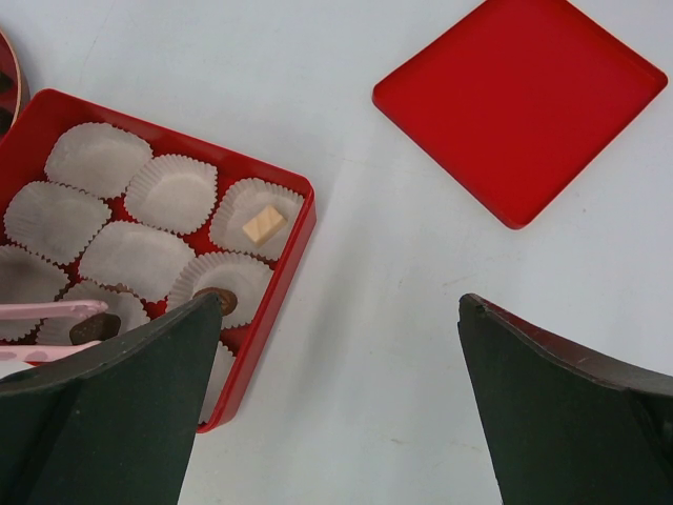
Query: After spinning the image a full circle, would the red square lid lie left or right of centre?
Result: right
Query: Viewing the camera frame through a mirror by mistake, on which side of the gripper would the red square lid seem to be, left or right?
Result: left
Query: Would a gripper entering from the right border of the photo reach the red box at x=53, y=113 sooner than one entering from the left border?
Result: no
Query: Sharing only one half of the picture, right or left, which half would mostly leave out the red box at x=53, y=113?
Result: right
